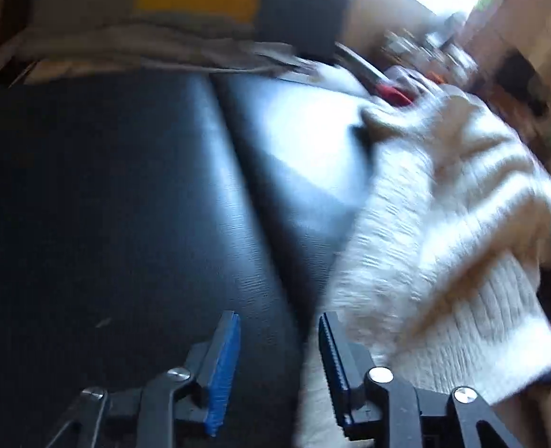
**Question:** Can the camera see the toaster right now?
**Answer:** no

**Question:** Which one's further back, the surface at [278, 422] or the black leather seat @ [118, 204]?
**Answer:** It would be the black leather seat @ [118, 204].

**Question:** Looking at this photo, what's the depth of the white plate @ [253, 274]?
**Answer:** I don't see the white plate anywhere in the frame.

